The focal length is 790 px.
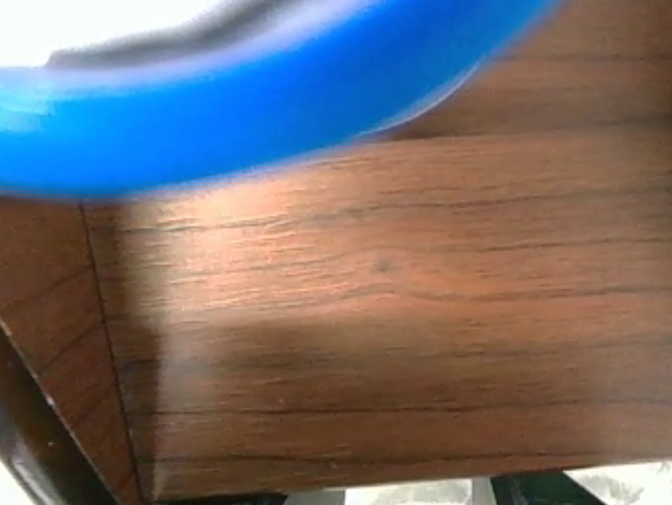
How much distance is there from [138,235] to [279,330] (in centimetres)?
1.7

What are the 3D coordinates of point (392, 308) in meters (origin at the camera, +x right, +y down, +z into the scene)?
(0.006, 0.006, 0.083)

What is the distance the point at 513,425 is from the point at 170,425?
0.038 m

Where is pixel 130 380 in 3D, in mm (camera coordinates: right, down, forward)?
(-22, 14, 86)

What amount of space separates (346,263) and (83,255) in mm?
25

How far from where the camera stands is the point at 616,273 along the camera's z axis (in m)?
0.080

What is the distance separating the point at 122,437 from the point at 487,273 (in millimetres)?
43

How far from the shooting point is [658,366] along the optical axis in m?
0.083

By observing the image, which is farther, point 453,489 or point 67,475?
point 453,489

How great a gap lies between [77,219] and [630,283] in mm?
56

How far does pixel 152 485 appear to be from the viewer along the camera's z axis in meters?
0.091

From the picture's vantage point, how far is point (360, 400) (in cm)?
8.6

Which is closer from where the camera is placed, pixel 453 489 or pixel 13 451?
pixel 13 451

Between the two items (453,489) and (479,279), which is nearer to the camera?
(479,279)

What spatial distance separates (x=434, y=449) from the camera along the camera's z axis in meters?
0.087

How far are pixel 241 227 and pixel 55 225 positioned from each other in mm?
17

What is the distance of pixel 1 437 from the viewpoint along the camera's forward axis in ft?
0.248

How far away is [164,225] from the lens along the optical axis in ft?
0.270

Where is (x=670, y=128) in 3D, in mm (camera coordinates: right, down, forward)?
(33, -12, 76)

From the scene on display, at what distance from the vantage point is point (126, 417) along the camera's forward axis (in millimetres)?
88

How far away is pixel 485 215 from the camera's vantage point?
79mm
